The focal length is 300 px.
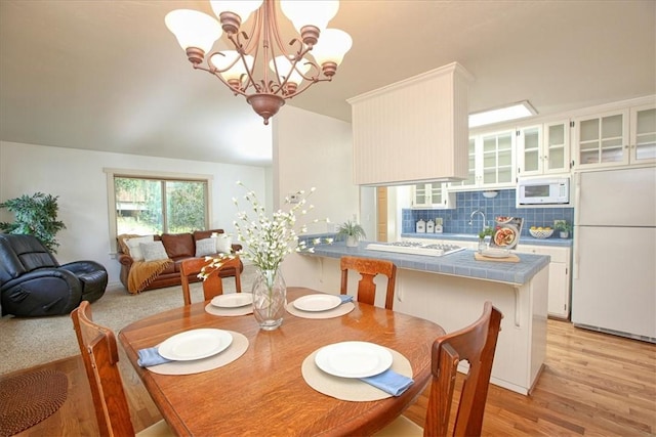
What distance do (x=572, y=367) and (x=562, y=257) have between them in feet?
4.37

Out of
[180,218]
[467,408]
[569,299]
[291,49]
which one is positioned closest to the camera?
[467,408]

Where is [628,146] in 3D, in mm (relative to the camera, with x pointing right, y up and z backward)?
(2968, 708, -2984)

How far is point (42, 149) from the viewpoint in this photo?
189 inches

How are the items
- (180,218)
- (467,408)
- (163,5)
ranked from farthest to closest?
(180,218) > (163,5) > (467,408)

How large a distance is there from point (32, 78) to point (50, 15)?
4.48 ft

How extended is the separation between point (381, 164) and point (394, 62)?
2.71 ft

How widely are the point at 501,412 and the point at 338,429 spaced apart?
165 centimetres

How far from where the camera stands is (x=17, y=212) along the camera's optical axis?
427 cm

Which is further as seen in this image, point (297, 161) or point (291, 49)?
point (297, 161)

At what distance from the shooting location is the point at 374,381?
890 millimetres

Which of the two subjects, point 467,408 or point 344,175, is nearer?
point 467,408

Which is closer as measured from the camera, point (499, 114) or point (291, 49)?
point (291, 49)

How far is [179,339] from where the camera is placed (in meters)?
1.18

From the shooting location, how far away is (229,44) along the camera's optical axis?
7.19 feet

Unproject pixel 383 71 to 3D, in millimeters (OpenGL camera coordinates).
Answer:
(423, 1117, -2289)

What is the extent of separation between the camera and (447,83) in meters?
2.22

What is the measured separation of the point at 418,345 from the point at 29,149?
6.31 metres

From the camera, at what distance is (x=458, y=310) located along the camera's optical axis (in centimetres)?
221

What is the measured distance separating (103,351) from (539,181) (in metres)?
4.09

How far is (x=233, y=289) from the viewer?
4.82 meters

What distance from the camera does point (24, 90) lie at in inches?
119

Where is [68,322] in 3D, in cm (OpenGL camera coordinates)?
(-296, -119, -344)
